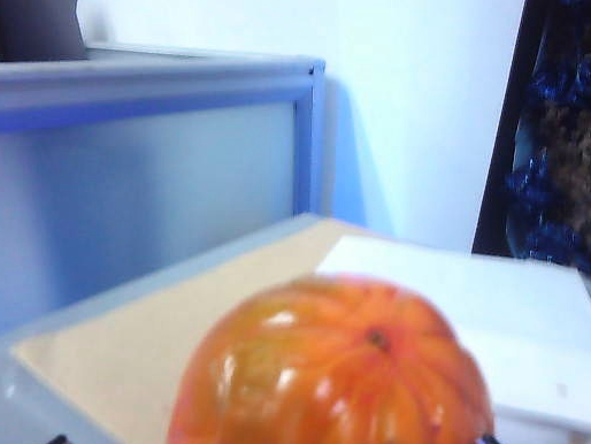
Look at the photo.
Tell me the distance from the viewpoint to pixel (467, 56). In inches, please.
About 24.7 inches.
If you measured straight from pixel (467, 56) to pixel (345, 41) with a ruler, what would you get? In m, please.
Estimated: 0.175 meters.
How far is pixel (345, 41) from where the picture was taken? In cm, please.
That's 72.3 centimeters.
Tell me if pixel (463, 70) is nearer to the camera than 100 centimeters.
Yes.
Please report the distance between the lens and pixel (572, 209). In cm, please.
45.9 centimeters from the camera.
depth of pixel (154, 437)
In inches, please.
Pixel (154, 437) sits about 7.0 inches away.
